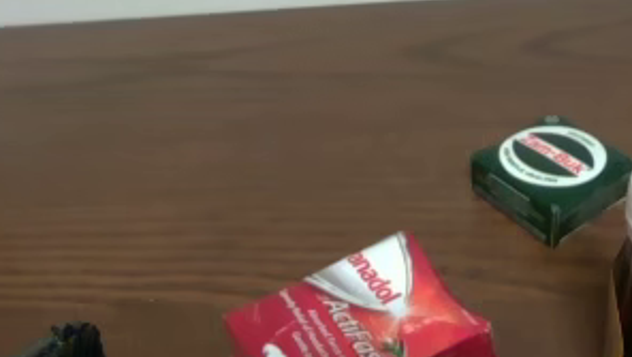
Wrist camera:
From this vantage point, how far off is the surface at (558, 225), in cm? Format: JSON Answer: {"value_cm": 33.1}
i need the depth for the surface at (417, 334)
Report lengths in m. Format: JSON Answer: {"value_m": 0.270}
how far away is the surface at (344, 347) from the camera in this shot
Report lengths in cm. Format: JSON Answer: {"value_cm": 27.1}
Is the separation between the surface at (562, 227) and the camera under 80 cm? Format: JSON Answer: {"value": true}
